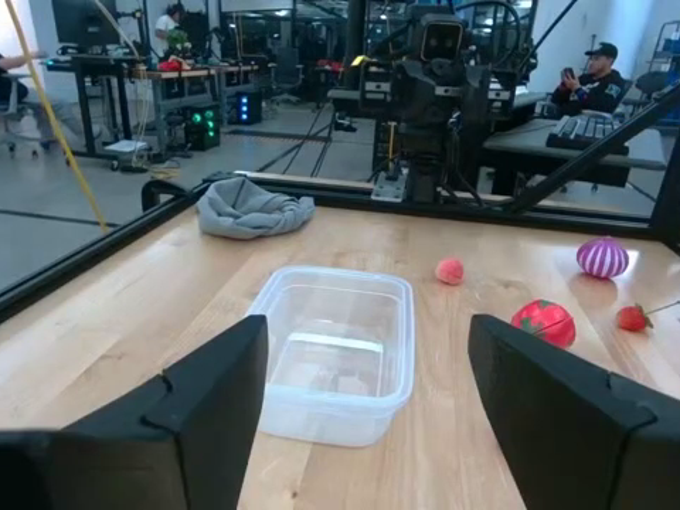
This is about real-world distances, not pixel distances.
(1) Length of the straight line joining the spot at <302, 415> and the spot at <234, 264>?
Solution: approximately 28.9 cm
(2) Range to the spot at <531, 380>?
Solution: approximately 8.0 cm
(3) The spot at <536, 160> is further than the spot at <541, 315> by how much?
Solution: approximately 61.3 cm
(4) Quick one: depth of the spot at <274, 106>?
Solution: approximately 496.8 cm
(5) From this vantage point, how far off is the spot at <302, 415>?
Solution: approximately 28.4 cm
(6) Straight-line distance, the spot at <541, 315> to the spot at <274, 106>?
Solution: approximately 495.6 cm
